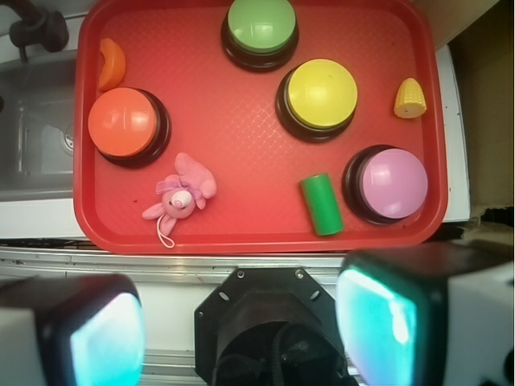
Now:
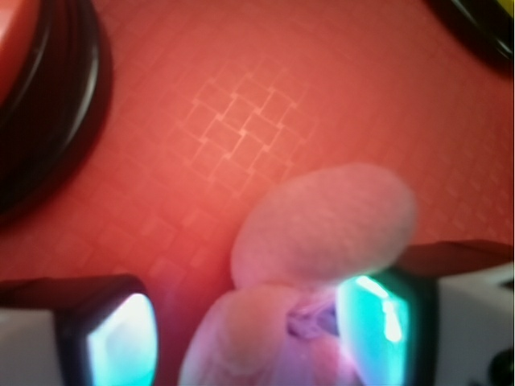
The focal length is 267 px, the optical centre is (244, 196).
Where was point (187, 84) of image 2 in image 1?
[191, 137]
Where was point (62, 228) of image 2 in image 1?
[151, 169]
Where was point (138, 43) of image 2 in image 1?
[179, 122]
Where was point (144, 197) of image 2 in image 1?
[173, 166]
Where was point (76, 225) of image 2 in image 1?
[155, 169]
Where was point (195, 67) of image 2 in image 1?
[194, 132]
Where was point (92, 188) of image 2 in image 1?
[161, 161]
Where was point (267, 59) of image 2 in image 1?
[215, 132]
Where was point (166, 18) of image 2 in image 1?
[189, 115]
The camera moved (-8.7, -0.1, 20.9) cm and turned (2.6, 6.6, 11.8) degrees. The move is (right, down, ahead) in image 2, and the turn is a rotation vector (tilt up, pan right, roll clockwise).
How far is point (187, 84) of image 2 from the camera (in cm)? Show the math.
Same point in image 1: (191, 137)
Lens distortion: small
With the camera's turn undone = (191, 137) rotated by (-2.6, -6.6, -11.8) degrees = (149, 163)
Disparity in y = 163 - 84 = 79 px
Pixels from centre = 163 - 196 = -33 px
Depth = (focal length * move down - pixels from centre * move ahead) / disparity = (267 * (-0.1) - (-33) * 20.9) / 79 = (-26.7 - (-689.7)) / 79 = 663 / 79 = 8.4 cm
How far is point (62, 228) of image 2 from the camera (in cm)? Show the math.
Same point in image 1: (151, 169)
Lens distortion: too large to triangulate
Depth by eye ~ 7.4 cm
